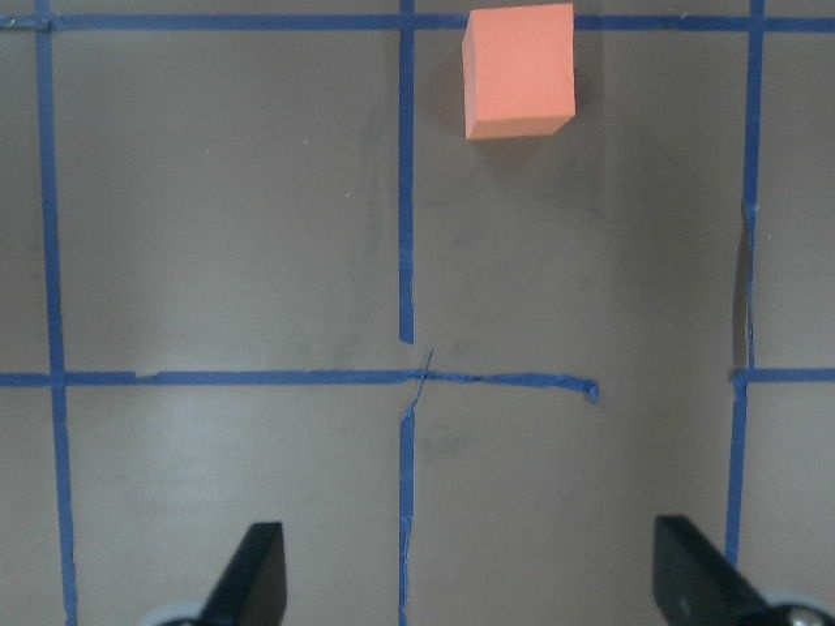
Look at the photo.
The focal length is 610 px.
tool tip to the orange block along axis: 8 in
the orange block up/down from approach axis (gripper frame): Up 7 in
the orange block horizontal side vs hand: Right
